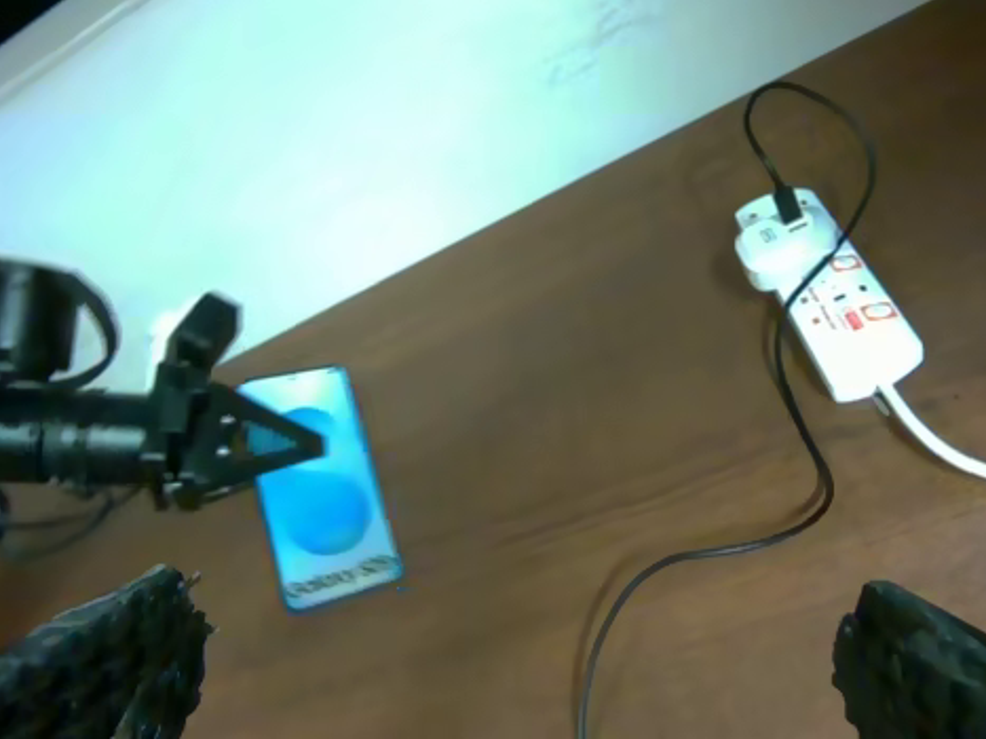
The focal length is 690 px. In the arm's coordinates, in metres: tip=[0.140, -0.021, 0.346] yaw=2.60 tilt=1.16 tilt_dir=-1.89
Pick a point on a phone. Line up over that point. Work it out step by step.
Phone: at (326, 497)
Where the gripper would land: below the picture
Error right in the picture ≈ -0.262 m
Error up in the picture ≈ 0.179 m
Picture right, in the arm's axes = (cos(yaw), sin(yaw)) = (cos(2.60), sin(2.60)) = (-0.857, 0.516)
Picture up, in the arm's axes = (-sin(yaw), cos(yaw)) = (-0.516, -0.857)
Move = error right × picture right + error up × picture up = -0.262 × (-0.857, 0.516) + 0.179 × (-0.516, -0.857) = (0.132, -0.289) m
Goal = tip + move = (0.140, -0.021) + (0.132, -0.289) = (0.272, -0.310) m
Distance to move = √(0.132² + (-0.289)²) = 0.318 m
Already lined up (within 0.02 m)? 0.318 ≥ 0.02, so no
